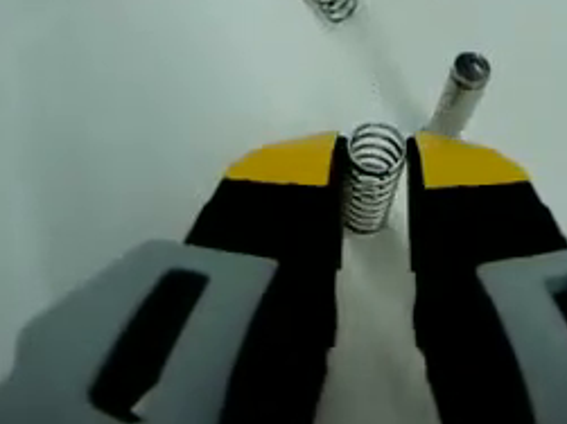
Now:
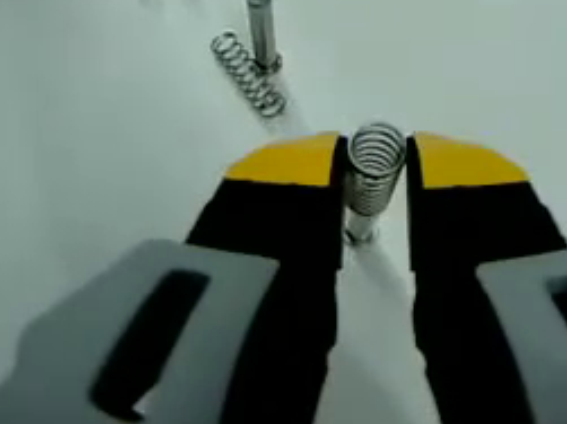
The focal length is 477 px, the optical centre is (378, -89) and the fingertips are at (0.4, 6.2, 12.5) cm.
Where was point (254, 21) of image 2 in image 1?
out of view
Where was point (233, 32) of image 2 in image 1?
out of view
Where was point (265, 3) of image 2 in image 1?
out of view
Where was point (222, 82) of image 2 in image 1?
out of view
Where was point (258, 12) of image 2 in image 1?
out of view
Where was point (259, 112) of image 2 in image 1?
[326, 15]
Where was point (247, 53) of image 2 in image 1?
out of view
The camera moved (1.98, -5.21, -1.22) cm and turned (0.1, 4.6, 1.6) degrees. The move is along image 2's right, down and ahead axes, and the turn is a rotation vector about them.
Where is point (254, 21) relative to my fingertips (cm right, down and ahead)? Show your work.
Same point in image 1: out of view, so can't triangulate
Depth ≈ 21.3 cm
Right of the camera ≈ -5.8 cm
Down from the camera ≈ 5.1 cm
Offset = (right, down, depth) − fingertips = (-5.8, 5.1, 21.3) − (0.4, 6.2, 12.5) = (-6.2, -1.1, 8.8) cm
Between the fingers? no
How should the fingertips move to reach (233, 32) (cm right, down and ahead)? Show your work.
Same point in image 1: out of view, so can't triangulate
Depth ≈ 24.5 cm
Right of the camera ≈ -7.8 cm
Down from the camera ≈ 6.6 cm
Offset = (right, down, depth) − fingertips = (-7.8, 6.6, 24.5) − (0.4, 6.2, 12.5) = (-8.2, 0.4, 12.0) cm
Between the fingers? no
